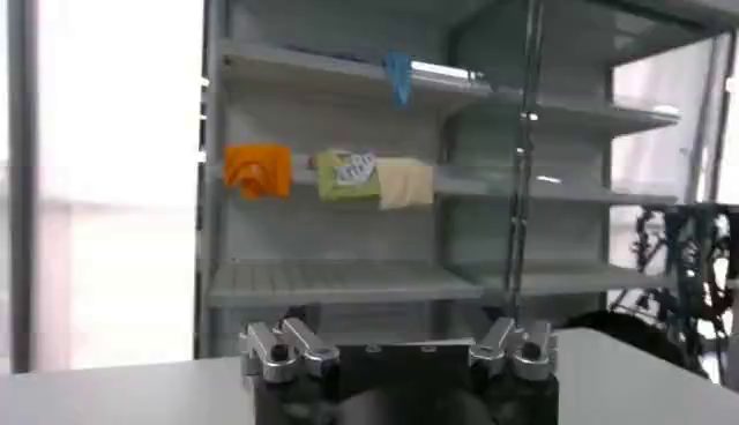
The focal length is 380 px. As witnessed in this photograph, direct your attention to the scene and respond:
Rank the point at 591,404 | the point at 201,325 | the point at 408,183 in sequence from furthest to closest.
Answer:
the point at 408,183 → the point at 201,325 → the point at 591,404

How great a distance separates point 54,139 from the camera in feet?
4.689

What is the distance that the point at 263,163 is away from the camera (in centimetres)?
106.5

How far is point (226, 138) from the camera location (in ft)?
4.600

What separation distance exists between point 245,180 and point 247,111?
478mm

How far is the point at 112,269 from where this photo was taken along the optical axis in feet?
4.970

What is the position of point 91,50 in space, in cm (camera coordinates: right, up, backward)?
(-105.9, 63.4, -143.4)

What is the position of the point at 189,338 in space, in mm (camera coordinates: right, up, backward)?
(-760, -511, -1594)

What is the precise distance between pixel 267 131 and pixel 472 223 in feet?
2.845

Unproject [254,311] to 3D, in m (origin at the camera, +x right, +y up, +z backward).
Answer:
(-0.439, -0.354, -1.437)

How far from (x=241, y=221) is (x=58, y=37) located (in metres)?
0.962

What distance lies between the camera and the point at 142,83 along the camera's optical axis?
4.857ft

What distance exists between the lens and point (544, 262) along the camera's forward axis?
1.801m

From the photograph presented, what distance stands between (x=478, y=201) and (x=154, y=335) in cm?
142.4

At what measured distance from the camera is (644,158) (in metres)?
1.786

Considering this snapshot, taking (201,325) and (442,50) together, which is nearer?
(201,325)

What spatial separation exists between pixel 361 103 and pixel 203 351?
3.460 ft

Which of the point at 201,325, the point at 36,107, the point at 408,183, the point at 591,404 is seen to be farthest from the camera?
the point at 36,107

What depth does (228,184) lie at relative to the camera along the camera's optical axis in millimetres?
1051

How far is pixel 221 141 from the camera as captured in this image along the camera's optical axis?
4.574ft

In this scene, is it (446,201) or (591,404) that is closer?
(591,404)

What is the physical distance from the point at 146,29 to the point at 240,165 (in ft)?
2.900

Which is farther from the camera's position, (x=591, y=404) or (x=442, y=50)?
(x=442, y=50)
